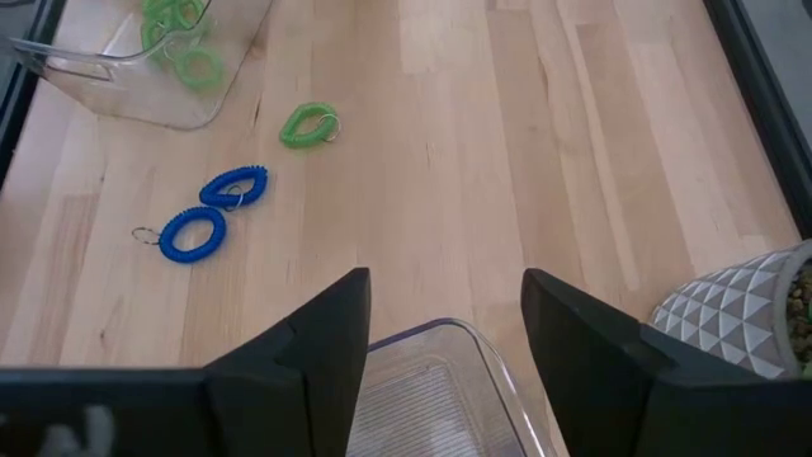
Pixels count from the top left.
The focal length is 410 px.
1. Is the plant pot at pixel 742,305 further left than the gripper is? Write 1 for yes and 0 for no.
0
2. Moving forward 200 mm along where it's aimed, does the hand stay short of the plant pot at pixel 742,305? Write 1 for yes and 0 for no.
0
